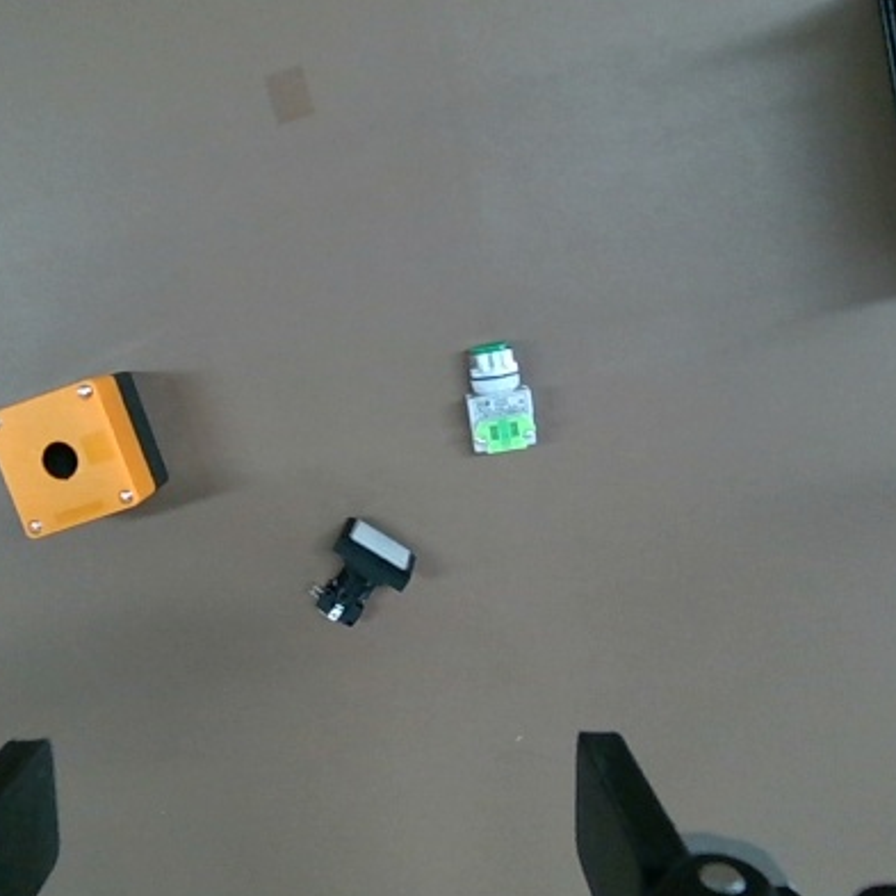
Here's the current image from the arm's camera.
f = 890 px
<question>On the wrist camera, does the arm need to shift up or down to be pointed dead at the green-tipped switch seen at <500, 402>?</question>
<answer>up</answer>
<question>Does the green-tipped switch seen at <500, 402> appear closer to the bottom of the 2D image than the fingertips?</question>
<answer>no</answer>
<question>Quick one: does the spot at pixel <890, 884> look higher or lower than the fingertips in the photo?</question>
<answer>lower</answer>
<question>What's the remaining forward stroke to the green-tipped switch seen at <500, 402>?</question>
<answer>363 mm</answer>
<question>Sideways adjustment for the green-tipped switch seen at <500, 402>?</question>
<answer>right 83 mm</answer>
